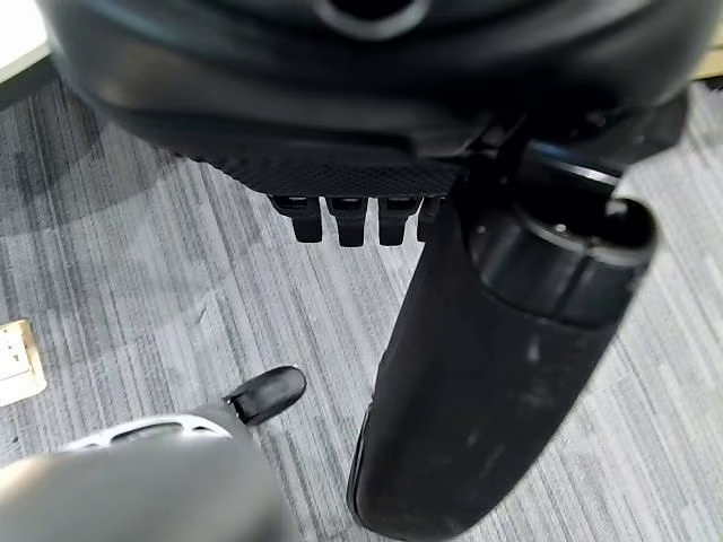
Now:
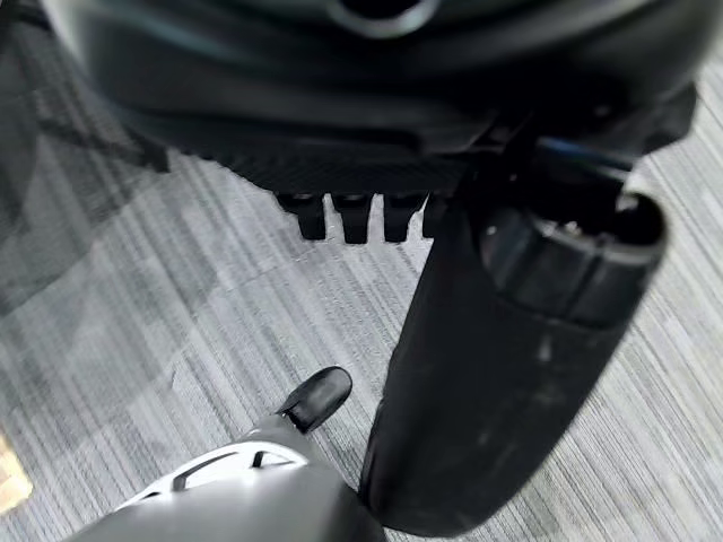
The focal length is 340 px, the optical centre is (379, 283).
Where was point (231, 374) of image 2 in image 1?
[254, 322]
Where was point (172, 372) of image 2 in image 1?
[202, 308]
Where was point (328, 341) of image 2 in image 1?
[348, 314]
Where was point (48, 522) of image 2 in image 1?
[52, 421]
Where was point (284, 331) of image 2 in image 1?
[310, 295]
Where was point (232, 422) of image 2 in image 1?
[246, 367]
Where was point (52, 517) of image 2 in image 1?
[57, 418]
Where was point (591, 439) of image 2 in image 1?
[576, 462]
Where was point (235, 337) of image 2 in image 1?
[265, 290]
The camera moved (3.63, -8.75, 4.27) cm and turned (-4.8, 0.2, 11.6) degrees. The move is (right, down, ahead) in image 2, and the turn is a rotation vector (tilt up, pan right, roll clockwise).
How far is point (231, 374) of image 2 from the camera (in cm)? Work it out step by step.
Same point in image 1: (254, 322)
Lens distortion: small
Corrected for the turn = (254, 322) rotated by (4.8, -0.2, -11.6) degrees = (261, 318)
Shift in y = 318 - 374 = -56 px
Pixels from centre = 318 - 283 = 35 px
Depth = (focal length * move down - pixels from centre * move ahead) / shift = (340 * (-8.75) - 35 * 4.27) / (-56) = (-2975 - 149.45) / (-56) = -3124.45 / (-56) = 55.8 cm
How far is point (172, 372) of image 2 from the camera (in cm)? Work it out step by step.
Same point in image 1: (202, 308)
Lens distortion: small
Corrected for the turn = (202, 308) rotated by (4.8, -0.2, -11.6) degrees = (207, 315)
Shift in y = 315 - 372 = -57 px
Pixels from centre = 315 - 283 = 32 px
Depth = (focal length * move down - pixels from centre * move ahead) / shift = (340 * (-8.75) - 32 * 4.27) / (-57) = (-2975 - 136.64) / (-57) = -3111.64 / (-57) = 54.6 cm
